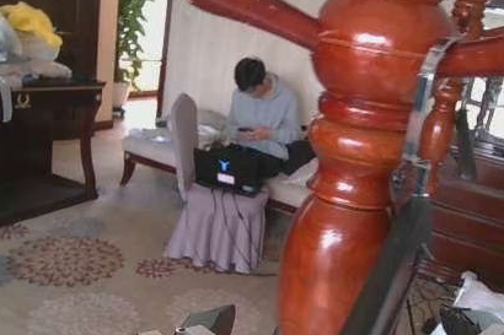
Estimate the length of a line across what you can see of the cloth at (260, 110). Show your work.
Real span: about 45.1 cm
Edge pixels: (233, 101), (299, 124)
Apparent span = sqrt((299 - 233)^2 + (124 - 101)^2) = 70 px
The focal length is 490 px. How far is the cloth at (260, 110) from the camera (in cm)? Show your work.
Depth = focal length * real span / apparent span = 490 * 45.1 / 70 = 315.7 cm
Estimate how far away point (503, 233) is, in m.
3.05
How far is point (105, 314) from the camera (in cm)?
216.9
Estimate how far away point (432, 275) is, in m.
3.27
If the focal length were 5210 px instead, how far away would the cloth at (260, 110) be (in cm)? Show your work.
Depth = focal length * real span / apparent span = 5210 * 45.1 / 70 = 3356.7 cm
